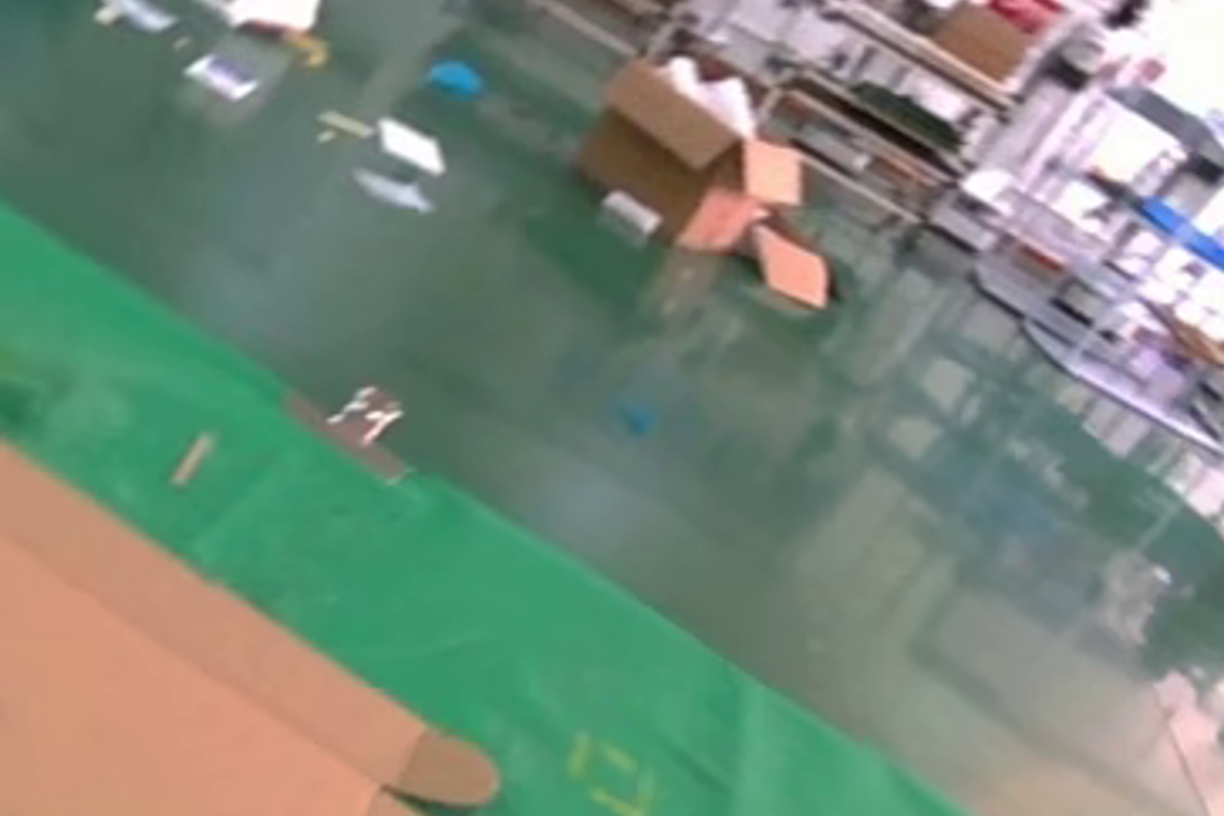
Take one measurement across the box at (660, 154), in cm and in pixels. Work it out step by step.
Real size ≈ 62.5 cm
Opposite edges: (601, 120), (764, 215)
Apparent size = √((764 - 601)² + (215 - 120)²) = 189 px
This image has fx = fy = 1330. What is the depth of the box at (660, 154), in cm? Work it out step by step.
Distance from the camera = focal length · real size / apparent size = 1330 · 62.5 / 189 = 439.8 cm
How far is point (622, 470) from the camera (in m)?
3.031
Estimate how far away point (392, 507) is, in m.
0.676
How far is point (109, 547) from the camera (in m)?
0.535
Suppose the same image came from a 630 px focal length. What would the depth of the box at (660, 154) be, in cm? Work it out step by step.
Distance from the camera = focal length · real size / apparent size = 630 · 62.5 / 189 = 208.3 cm
